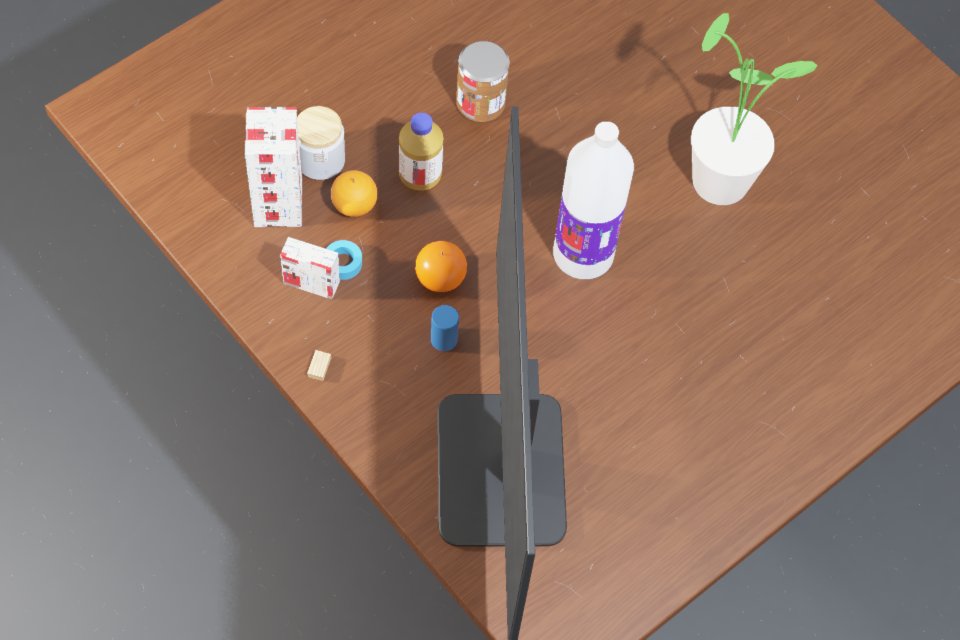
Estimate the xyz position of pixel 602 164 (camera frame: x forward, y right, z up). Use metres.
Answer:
(2.317, 0.160, 0.203)

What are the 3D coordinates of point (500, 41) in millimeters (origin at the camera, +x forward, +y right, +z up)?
(2737, 32, 428)

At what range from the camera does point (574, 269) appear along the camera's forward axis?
8.294 feet

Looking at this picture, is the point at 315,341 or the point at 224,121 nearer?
the point at 315,341

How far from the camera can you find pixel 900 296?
2556mm

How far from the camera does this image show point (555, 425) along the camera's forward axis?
2.425 metres

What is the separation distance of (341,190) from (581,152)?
0.386 meters

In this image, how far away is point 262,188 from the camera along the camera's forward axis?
2.471m

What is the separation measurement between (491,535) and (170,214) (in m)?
0.672

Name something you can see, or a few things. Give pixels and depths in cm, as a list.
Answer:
- jar (321, 142): 252.1 cm

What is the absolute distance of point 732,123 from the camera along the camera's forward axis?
2.555 metres

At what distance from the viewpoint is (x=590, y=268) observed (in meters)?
2.520

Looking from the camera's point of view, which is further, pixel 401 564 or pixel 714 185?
pixel 401 564

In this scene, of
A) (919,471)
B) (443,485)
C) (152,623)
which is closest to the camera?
(443,485)

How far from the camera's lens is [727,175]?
251.4cm

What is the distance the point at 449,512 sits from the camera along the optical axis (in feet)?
7.738

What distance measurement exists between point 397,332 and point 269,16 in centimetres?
58.2

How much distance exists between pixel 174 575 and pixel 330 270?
78.3 centimetres
